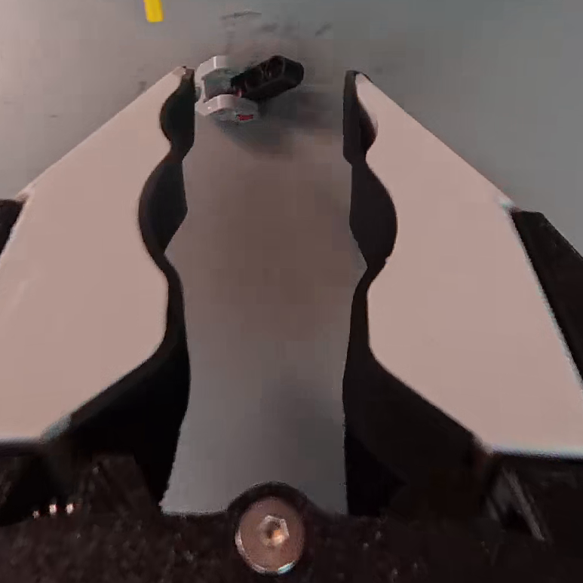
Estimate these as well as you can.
**Question:** Need the closer of the point at <480, 322> and the point at <388, 152> to the camera.
**Answer:** The point at <480, 322>

**Question:** Am I right that the point at <149, 213> is closer to the camera than the point at <329, 562>, or not? (Y/N)
**Answer:** N

**Question:** How much distance lies between the point at <392, 243> and the point at <388, 152>, point to point?
**Answer:** 2.0 cm

**Question:** What's the distance from my viewpoint to the point at <392, 243>?
**Answer:** 9.5 cm

